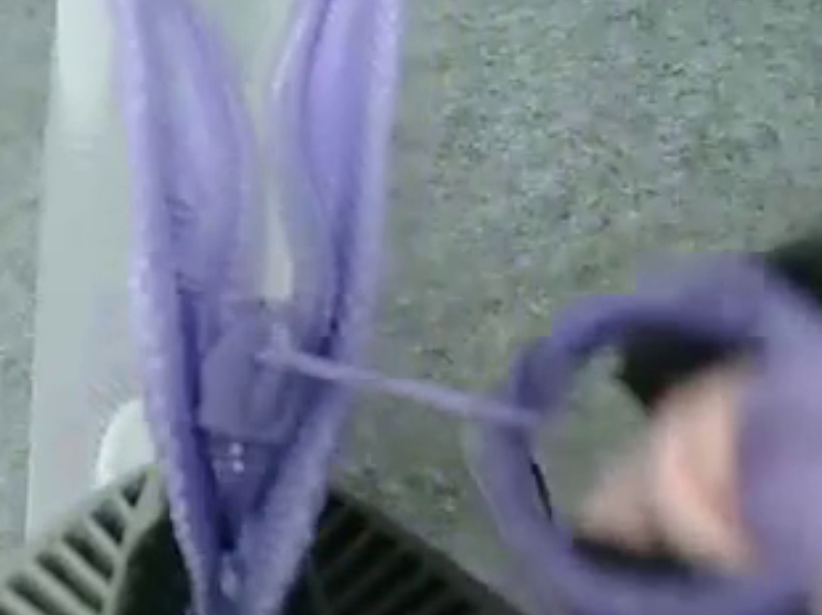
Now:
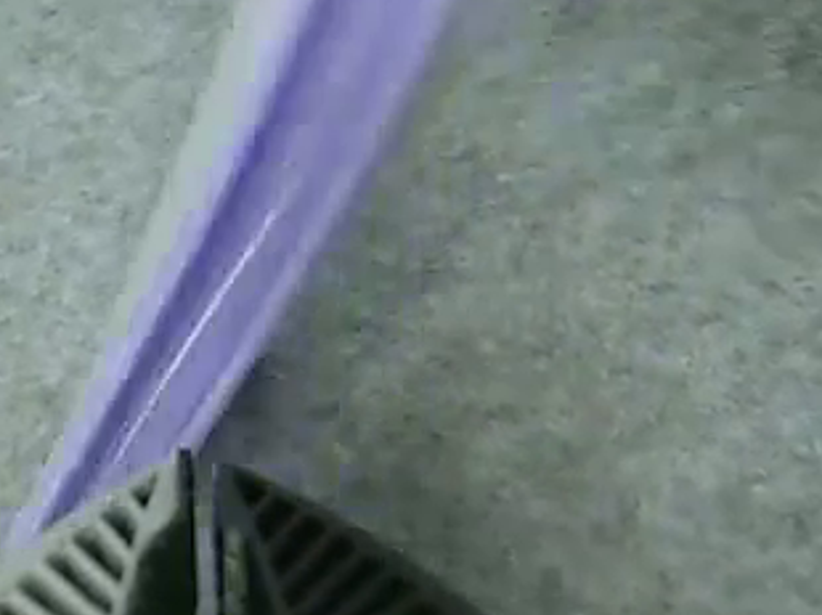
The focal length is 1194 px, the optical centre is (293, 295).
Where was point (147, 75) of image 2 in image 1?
[28, 212]
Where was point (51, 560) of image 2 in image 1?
on the gripper
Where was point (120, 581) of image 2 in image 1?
on the gripper
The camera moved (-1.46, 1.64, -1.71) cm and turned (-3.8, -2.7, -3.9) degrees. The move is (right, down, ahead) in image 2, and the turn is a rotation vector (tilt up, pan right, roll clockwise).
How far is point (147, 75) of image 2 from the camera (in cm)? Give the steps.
Same point in image 1: (28, 212)
Lens distortion: small
With the camera's turn undone = (28, 212) rotated by (3.8, 2.7, 3.9) degrees = (94, 117)
Shift in x = 94 - 147 = -53 px
Pixels from centre = 94 - 293 = -199 px
Depth = (focal length * move right - pixels from centre * move ahead) / shift = (1194 * (-1.46) - (-199) * (-1.71)) / (-53) = (-1743.24 - 340.29) / (-53) = -2083.53 / (-53) = 39.3 cm
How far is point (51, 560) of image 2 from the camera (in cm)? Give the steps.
Same point in image 1: it moves with the camera, so can't triangulate
Depth by eye: about 10.6 cm
